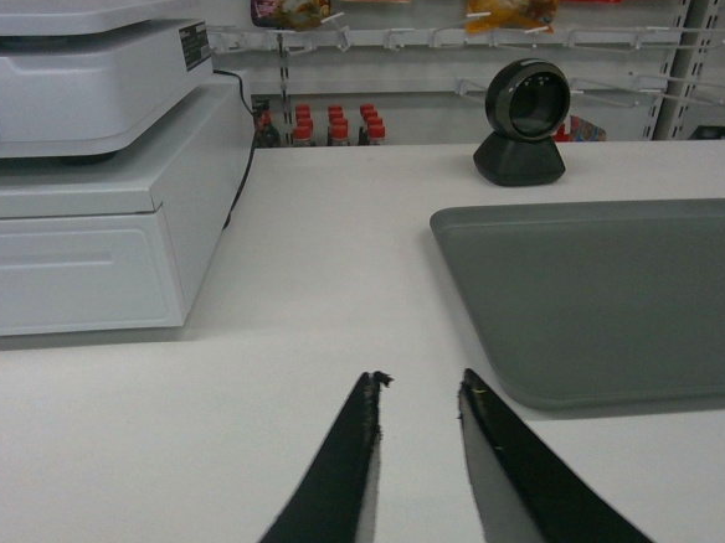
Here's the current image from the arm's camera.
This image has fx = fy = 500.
Looking at this photo, what's the depth of the white machine at (x=87, y=167)? Roughly is fine. Tell me briefly.
0.31 meters, roughly.
what is distance of the point at (x=30, y=472) to the camera
Roughly is fine. Answer in a sentence.
I'd say 0.25 meters.
What's the depth of the point at (x=585, y=136) in this frame? Roughly is fine. Answer in a sentence.
I'd say 0.99 meters.
Distance between the white machine at (x=87, y=167) and the point at (x=30, y=472) please
Roughly is fine. Tell me briefly.
About 0.17 meters.
the depth at the point at (x=668, y=515)? Roughly is fine. Tell me briefly.
Somewhere near 0.23 meters.
Distance of the point at (x=301, y=229) from the lens? Roughly is fine. Tell me briefly.
Approximately 0.49 meters.
Quick one: depth of the point at (x=694, y=353)? Roughly is fine. Answer in a sentence.
I'd say 0.32 meters.
Work out how far the point at (x=659, y=365) is from the camera's viewpoint. Roughly is fine. Tell me briefly.
Roughly 0.31 meters from the viewpoint.
